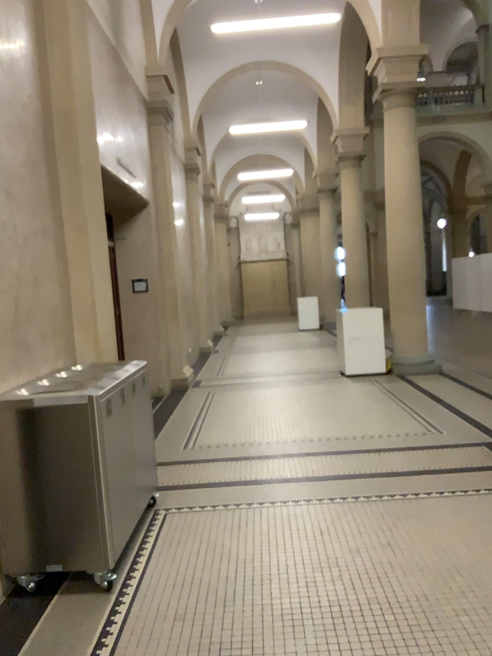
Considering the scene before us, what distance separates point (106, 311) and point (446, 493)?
9.24 feet

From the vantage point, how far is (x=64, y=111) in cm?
414

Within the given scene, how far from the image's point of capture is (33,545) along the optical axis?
9.29ft

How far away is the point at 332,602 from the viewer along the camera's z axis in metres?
2.56

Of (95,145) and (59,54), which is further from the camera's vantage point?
(95,145)

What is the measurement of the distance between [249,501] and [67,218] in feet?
7.90

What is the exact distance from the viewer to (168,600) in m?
2.68

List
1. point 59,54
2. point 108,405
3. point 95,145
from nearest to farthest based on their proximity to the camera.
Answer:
point 108,405 < point 59,54 < point 95,145

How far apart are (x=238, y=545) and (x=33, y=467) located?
122 centimetres

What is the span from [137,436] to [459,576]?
1.94 metres

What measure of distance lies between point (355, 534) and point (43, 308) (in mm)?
2360

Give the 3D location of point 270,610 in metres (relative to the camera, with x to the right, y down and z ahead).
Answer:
(0.11, 1.29, 2.55)

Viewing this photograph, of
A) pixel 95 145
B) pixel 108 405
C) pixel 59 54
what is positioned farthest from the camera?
pixel 95 145

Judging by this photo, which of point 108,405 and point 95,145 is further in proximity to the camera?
point 95,145

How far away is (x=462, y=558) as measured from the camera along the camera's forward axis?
2.85 metres

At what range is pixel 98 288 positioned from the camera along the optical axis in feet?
14.2

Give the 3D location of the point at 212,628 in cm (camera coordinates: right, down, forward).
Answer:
(-15, 132, 245)

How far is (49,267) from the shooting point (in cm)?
372

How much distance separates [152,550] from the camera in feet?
10.4

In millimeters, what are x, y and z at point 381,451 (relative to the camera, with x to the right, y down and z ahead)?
(1091, 997, 4485)

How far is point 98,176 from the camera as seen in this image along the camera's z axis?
4.52 m

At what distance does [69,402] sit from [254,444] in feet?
8.14
